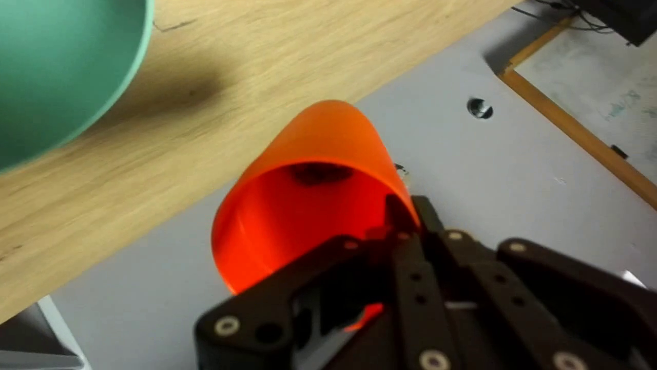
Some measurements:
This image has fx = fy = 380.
Say the depth of the spot at (118, 316). Answer in meters. Roughly is fine.
0.58
Is it the spot at (219, 94) or the spot at (440, 238) that's closer to the camera?
spot at (440, 238)
The spot at (64, 329) and the spot at (395, 257): distance in meters? Roughly is fine.
0.64
Determine the additional camera distance of the spot at (64, 329) over the spot at (395, 257). Answer in meters. Roughly is fine.
0.45
Depth comparison between the spot at (190, 69) and the spot at (450, 244): which is farther?
spot at (190, 69)
how far is it the spot at (440, 238) to the spot at (190, 69)
Answer in meters. Roughly is fine.
0.26
Please give distance of the spot at (450, 244) from the spot at (219, 94). Answer in meters. Roughly is fine.
0.29
